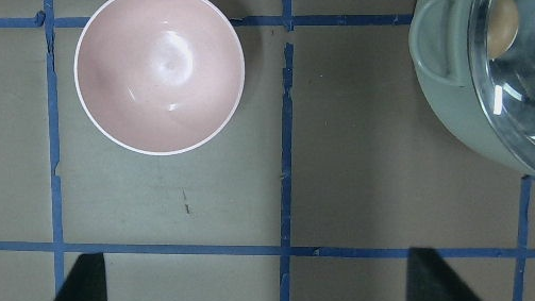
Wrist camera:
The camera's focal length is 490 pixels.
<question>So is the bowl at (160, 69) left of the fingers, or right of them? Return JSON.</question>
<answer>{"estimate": "left"}</answer>
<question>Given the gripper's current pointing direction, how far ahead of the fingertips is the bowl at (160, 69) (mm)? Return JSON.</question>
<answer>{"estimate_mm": 335}</answer>
